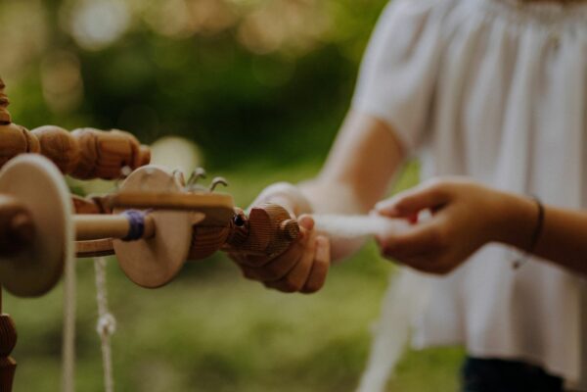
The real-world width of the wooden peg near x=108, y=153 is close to 0.046m.
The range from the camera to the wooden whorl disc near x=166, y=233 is 0.898m.
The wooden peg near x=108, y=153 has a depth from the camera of 1.028m.
